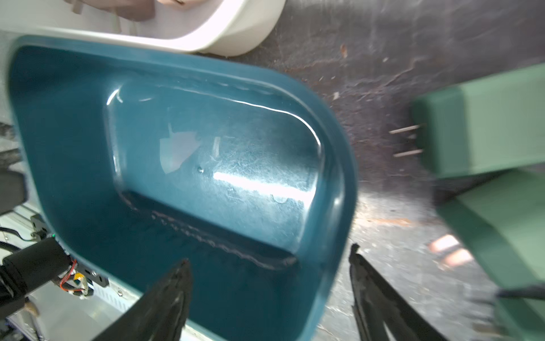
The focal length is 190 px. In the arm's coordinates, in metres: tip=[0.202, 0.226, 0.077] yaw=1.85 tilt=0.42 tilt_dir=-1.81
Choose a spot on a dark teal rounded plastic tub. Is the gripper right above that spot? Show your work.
Dark teal rounded plastic tub: pixel (188, 157)
Going straight down, the gripper lands at: (300, 210)
Gap right in the picture: about -0.110 m
Gap up in the picture: about 0.034 m
Picture right, in the arm's axes = (cos(yaw), sin(yaw)) = (cos(1.85), sin(1.85)) = (-0.276, 0.961)
Picture up, in the arm's axes = (-sin(yaw), cos(yaw)) = (-0.961, -0.276)
Move = gap right * picture right + gap up * picture up = -0.110 * (-0.276, 0.961) + 0.034 * (-0.961, -0.276) = (-0.002, -0.115) m
Goal = tip + move = (0.202, 0.226) + (-0.002, -0.115) = (0.200, 0.111) m
Length of the move = sqrt((-0.002)^2 + (-0.115)^2) = 0.115 m
Lined up (within 0.02 m)? 0.115 >= 0.02, so no
